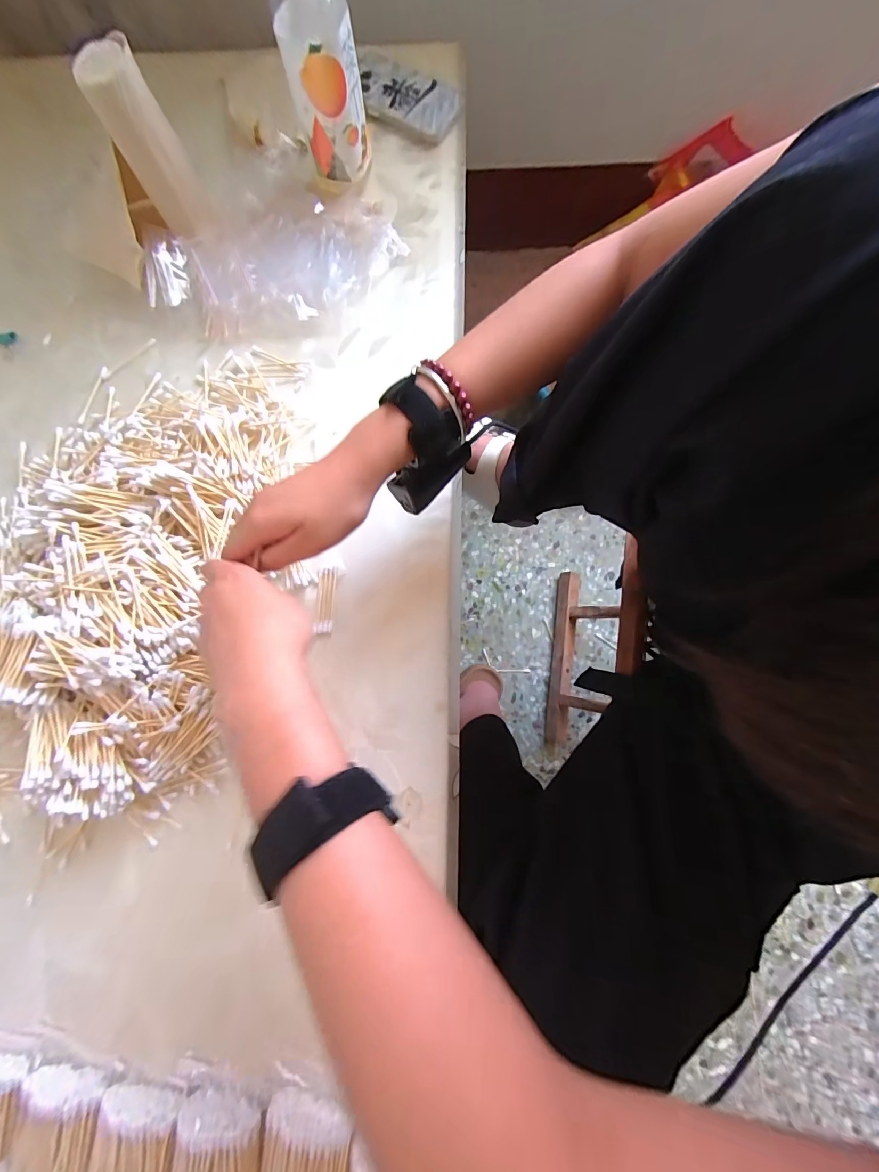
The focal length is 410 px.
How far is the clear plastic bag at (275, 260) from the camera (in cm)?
44.3
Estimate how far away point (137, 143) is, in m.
0.36
